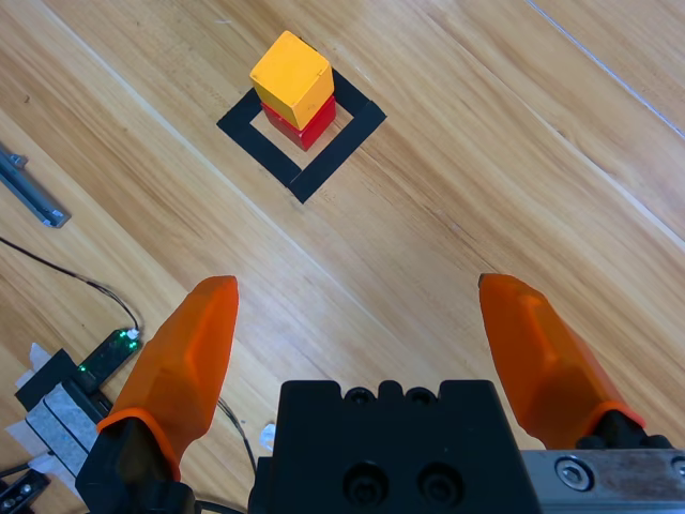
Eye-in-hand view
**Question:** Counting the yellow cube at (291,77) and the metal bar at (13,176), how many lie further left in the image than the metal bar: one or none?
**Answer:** none

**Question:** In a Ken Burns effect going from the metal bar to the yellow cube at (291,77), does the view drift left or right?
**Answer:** right

